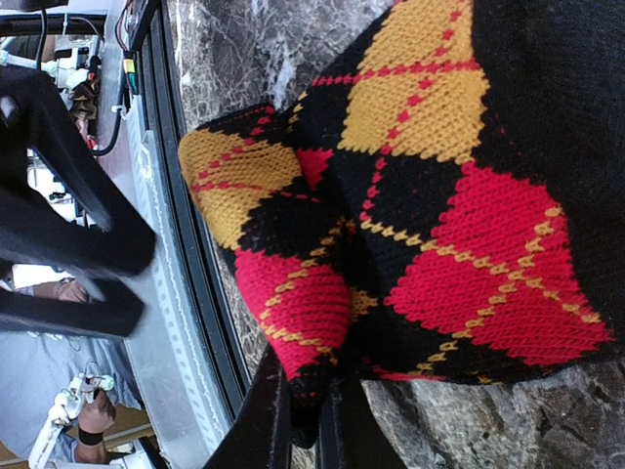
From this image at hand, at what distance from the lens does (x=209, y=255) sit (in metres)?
0.168

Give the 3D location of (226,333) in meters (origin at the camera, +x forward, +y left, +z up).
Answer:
(0.170, 0.041, -0.052)

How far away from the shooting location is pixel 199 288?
0.607 feet

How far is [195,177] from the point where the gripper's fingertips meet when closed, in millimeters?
53

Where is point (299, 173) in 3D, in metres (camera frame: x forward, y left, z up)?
(0.082, 0.001, 0.015)

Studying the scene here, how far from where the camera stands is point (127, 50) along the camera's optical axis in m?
0.264

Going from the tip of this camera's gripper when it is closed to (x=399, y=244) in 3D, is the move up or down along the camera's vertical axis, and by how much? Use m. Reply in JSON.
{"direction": "up", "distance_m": 0.028}

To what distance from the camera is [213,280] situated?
167 mm

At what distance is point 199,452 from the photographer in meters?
0.263

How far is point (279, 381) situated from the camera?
0.061m

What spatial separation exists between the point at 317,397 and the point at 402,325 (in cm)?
2.3

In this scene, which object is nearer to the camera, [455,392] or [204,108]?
[455,392]

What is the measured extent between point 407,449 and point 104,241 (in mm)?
103

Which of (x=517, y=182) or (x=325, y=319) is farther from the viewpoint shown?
(x=325, y=319)

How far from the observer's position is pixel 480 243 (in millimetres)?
52

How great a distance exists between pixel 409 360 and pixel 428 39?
0.065 m

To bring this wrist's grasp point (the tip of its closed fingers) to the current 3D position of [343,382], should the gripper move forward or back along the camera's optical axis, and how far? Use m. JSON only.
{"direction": "back", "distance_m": 0.021}

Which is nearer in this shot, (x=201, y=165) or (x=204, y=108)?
(x=201, y=165)

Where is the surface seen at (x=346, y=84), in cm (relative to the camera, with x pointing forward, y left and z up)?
(6.9, -1.0, 3.4)

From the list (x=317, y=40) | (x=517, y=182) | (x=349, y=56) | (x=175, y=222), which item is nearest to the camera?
(x=517, y=182)

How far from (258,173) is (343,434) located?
5.9cm

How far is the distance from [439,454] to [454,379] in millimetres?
34

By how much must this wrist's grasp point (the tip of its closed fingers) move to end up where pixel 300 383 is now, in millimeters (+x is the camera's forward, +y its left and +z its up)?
(-17, 2, 0)

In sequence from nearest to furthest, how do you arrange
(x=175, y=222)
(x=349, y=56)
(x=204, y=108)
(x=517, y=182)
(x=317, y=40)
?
(x=517, y=182)
(x=349, y=56)
(x=317, y=40)
(x=204, y=108)
(x=175, y=222)

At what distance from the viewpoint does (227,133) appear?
0.269 feet

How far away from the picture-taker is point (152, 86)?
0.219 metres

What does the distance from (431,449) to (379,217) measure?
0.067 meters
